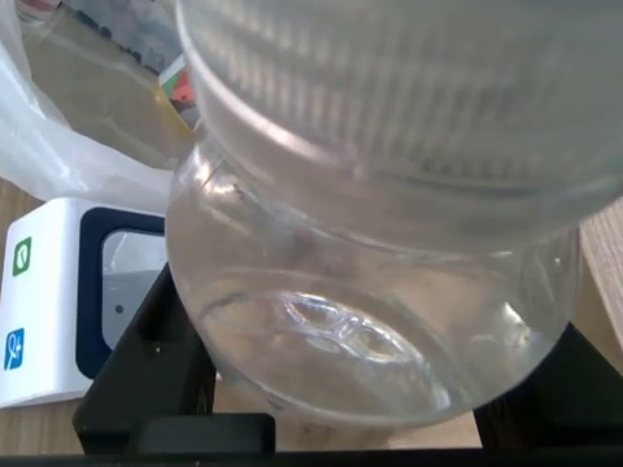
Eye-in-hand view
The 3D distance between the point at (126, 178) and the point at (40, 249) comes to 2.1in.
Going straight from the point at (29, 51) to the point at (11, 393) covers 8.6in.
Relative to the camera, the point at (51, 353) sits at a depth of 6.9in.
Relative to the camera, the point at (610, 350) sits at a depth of 8.7in.
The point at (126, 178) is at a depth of 8.3in.
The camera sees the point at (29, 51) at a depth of 10.6in.
